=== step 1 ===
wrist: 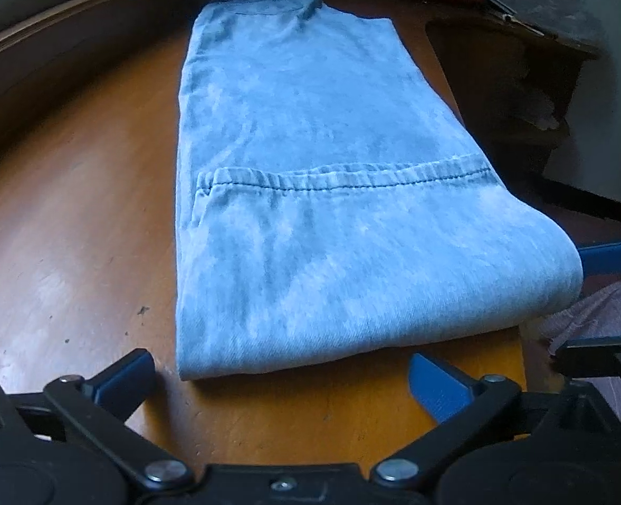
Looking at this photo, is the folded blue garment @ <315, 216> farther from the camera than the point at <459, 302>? yes
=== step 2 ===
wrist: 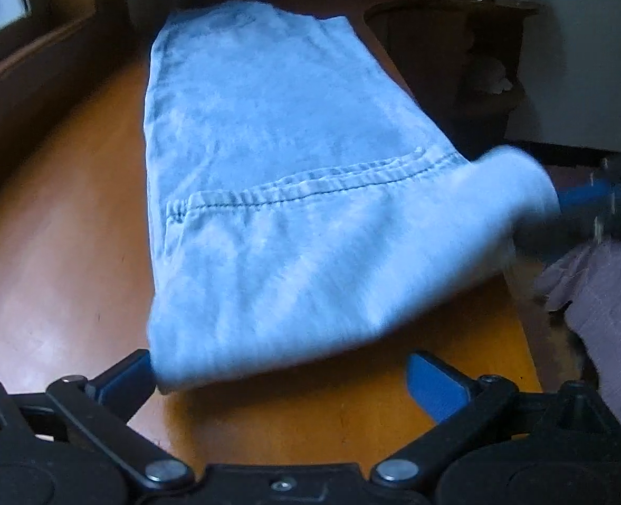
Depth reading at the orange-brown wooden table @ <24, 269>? About 20.8 cm from the camera.
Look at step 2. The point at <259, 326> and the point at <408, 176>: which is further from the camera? It's the point at <408, 176>.
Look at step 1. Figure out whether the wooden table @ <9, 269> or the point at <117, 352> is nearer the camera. The point at <117, 352>, it seems.
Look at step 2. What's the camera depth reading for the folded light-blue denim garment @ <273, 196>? Depth: 22.4 cm.
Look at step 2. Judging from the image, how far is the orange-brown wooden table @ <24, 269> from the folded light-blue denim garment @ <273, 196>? I'd say 17.0 cm.
